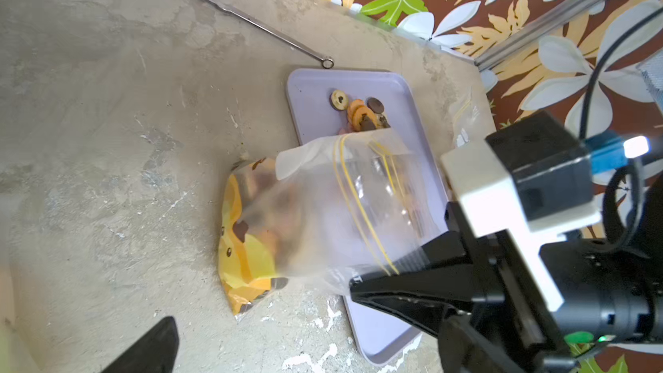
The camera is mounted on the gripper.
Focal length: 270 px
The gripper's remaining advance to be level with the lilac tray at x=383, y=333 is 17.2 cm.
For the fingers to line up with the lilac tray, the hand should shift 9.7 cm to the right.
